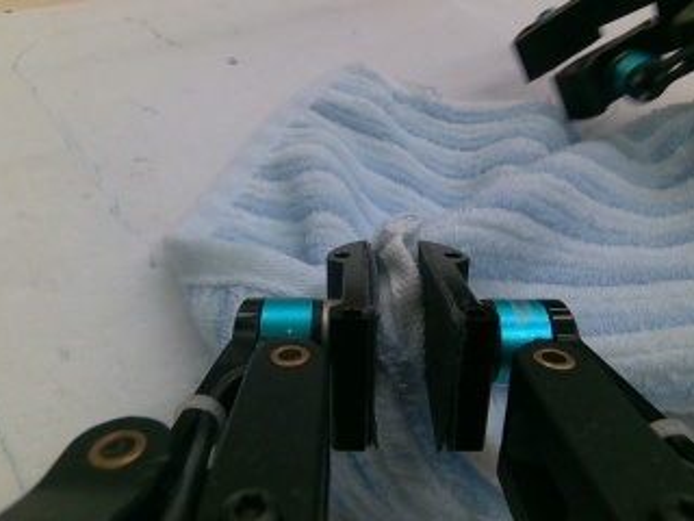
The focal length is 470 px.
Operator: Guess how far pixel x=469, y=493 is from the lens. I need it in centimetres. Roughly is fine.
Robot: The depth is 9 cm.
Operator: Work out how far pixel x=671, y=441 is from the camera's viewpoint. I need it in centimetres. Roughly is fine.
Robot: Somewhere near 6 cm.
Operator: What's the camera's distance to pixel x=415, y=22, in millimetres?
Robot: It's roughly 309 mm from the lens.
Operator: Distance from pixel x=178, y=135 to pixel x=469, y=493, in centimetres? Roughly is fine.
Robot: ~18 cm
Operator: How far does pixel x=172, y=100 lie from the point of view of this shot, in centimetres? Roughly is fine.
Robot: Roughly 22 cm from the viewpoint.
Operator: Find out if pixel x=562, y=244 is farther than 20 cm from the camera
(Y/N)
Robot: N
